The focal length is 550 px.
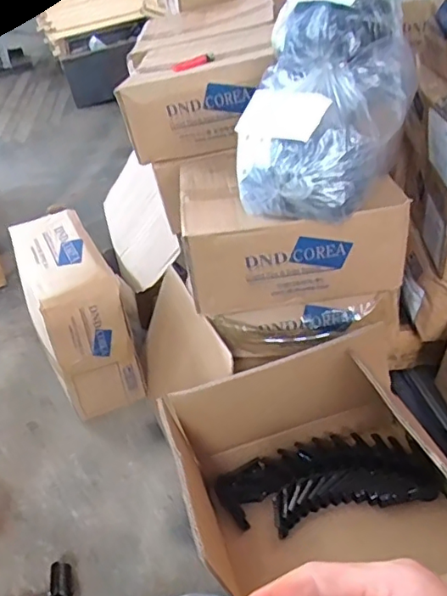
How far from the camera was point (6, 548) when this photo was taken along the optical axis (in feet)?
2.736

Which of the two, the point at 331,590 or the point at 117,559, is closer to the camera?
the point at 331,590

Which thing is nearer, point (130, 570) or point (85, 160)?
point (130, 570)

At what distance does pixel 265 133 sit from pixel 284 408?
380 millimetres

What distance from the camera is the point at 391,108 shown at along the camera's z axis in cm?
78.4

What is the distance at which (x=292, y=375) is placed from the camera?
0.756 meters

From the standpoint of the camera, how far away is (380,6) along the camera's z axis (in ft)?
2.669

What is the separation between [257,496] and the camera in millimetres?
774

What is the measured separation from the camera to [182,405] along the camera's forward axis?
74.8 centimetres

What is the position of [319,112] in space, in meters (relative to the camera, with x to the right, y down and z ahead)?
(0.124, -0.237, 0.746)

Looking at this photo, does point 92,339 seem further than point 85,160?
No

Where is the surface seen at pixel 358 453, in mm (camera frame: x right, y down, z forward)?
(195, 226, 779)

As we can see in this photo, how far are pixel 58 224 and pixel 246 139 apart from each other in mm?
480

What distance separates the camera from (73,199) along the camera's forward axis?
2.074 m

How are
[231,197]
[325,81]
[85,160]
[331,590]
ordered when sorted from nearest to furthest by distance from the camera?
[331,590] < [325,81] < [231,197] < [85,160]

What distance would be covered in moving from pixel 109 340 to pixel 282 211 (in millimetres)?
396

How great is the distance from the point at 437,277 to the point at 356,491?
379 mm

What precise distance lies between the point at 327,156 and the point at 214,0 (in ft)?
3.284

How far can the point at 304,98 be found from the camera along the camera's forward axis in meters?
0.772

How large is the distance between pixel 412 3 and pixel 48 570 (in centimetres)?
104.1

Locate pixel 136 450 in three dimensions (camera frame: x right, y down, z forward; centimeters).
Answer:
(-16.1, 28.2, 98.9)

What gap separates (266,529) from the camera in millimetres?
725

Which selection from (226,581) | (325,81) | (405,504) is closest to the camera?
(226,581)
